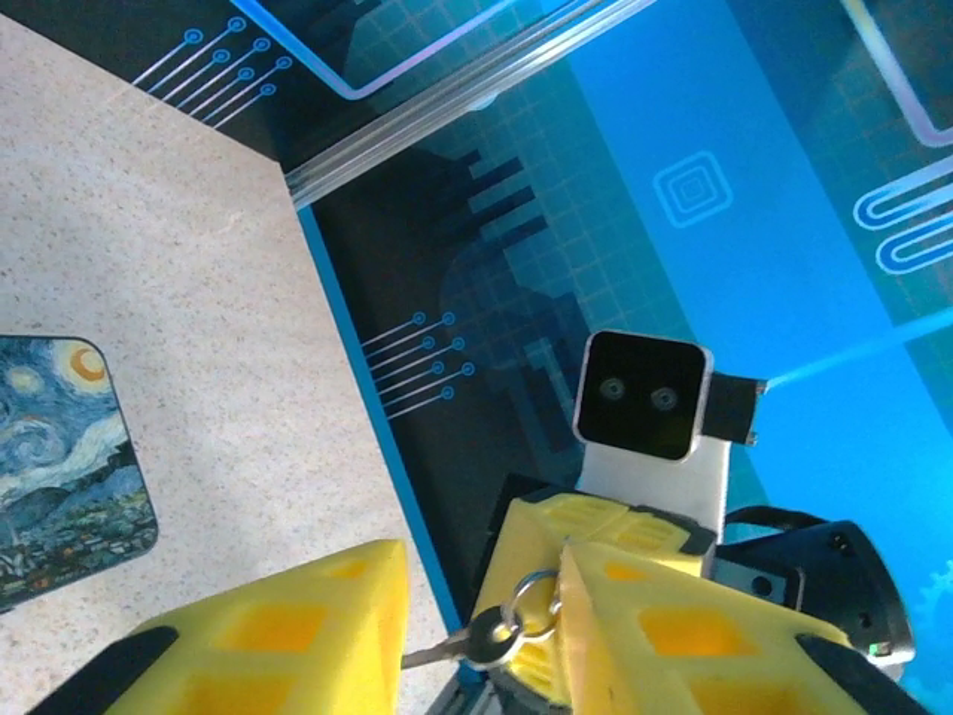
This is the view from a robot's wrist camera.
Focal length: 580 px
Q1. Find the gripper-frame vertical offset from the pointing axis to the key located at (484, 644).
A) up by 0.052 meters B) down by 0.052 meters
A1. B

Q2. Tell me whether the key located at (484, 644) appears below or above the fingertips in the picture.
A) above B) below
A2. B

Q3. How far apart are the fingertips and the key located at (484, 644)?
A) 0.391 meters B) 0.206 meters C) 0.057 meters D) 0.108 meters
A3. C

